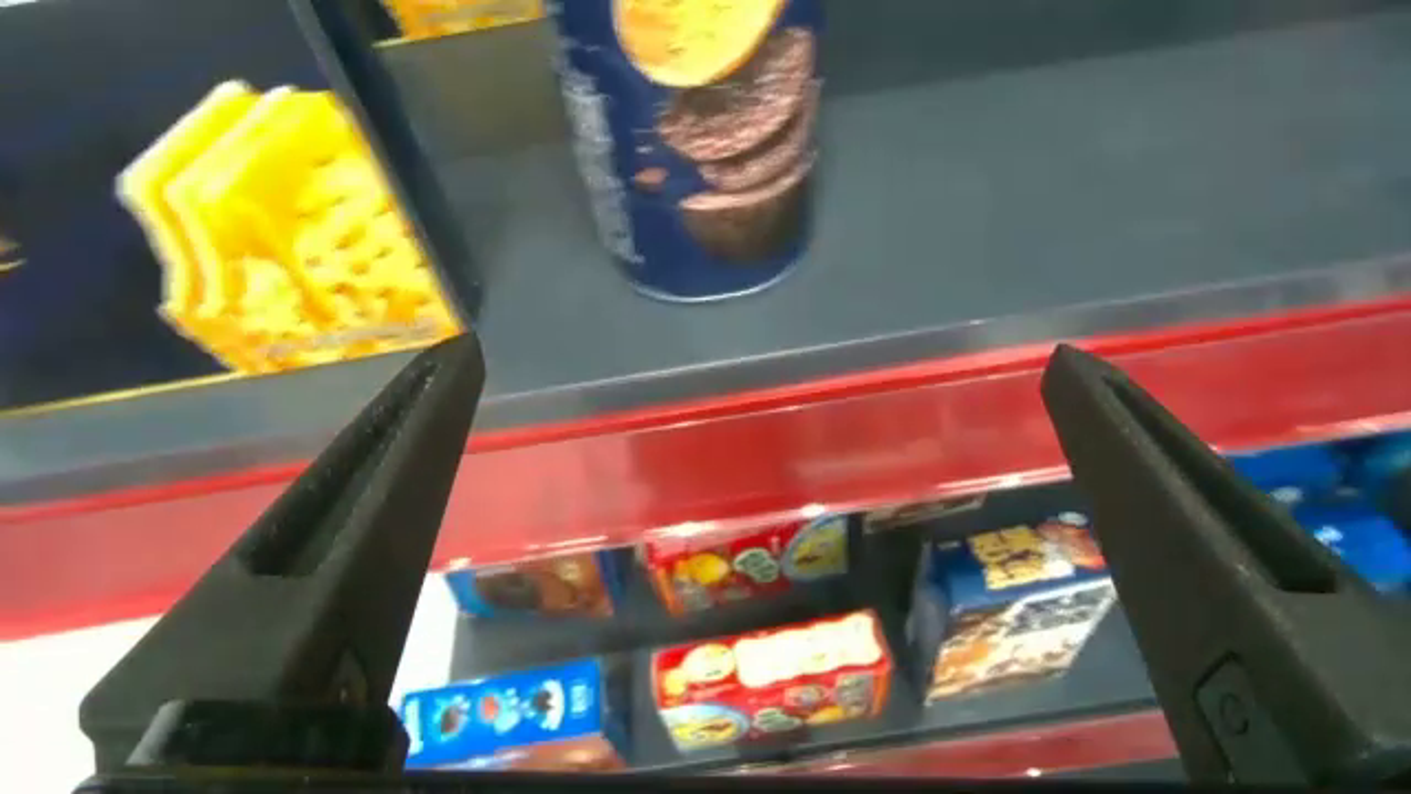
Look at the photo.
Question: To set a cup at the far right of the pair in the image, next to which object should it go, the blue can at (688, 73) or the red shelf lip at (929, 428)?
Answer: the red shelf lip

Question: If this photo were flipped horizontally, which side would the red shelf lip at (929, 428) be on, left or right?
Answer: left

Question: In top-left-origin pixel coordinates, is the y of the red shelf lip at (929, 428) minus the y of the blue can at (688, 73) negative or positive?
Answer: positive

